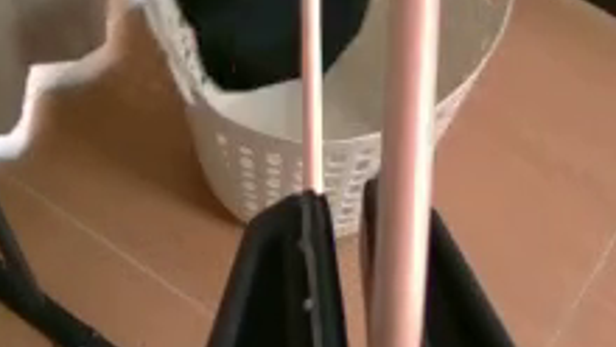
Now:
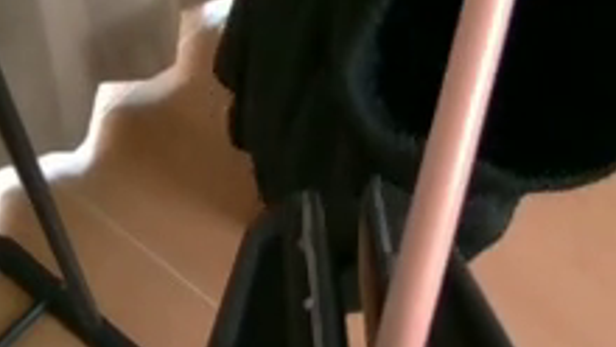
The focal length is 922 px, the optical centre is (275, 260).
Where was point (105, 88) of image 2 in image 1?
[35, 70]
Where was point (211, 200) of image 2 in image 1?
[146, 175]
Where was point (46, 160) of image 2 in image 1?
out of view
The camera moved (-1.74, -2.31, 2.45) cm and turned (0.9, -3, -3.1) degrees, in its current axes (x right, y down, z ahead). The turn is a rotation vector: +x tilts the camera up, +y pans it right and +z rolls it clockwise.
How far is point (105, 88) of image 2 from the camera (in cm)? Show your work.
In image 1: (35, 70)
Lens distortion: small
Without the rotation = (35, 70) rotated by (-0.9, 3, 3.1) degrees = (97, 76)
Disparity in y = 76 - 88 = -12 px
Pixels from centre = 76 - 260 = -184 px
Depth = (focal length * move down - pixels from centre * move ahead) / disparity = (922 * (-2.31) - (-184) * 2.45) / (-12) = (-2129.82 - (-450.8)) / (-12) = -1679.02 / (-12) = 139.9 cm
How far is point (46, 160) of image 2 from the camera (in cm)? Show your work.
In image 1: out of view, so can't triangulate
Depth: about 135.6 cm
